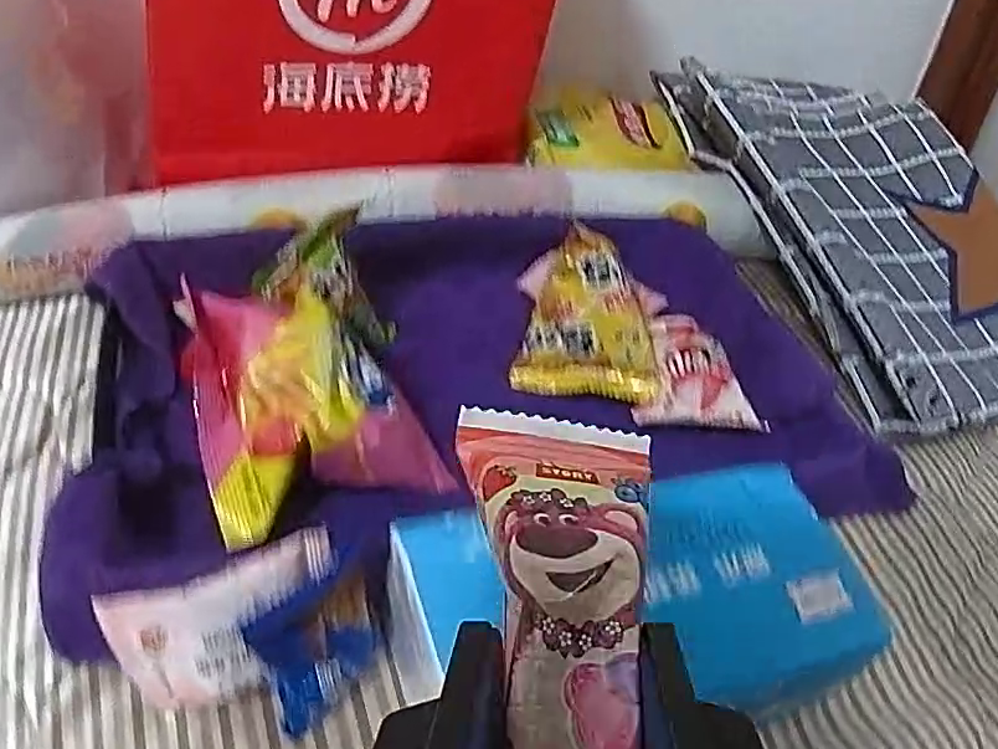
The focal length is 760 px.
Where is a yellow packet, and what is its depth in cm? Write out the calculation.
Position in the image: (586, 343)
Edges: (585, 393), (602, 236)
Size in pixels = √((602 − 585)² + (393 − 236)²) = 158 px
True size ≈ 7.4 cm
Depth = focal length × true size / size in pixels = 760 × 7.4 / 158 = 35.6 cm
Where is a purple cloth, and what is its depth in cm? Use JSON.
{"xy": [130, 522], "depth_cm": 24.2}
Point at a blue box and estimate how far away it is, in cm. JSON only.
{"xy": [759, 584], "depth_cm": 24.1}
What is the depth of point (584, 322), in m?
0.347
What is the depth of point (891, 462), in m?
0.362
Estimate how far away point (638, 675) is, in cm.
10.8
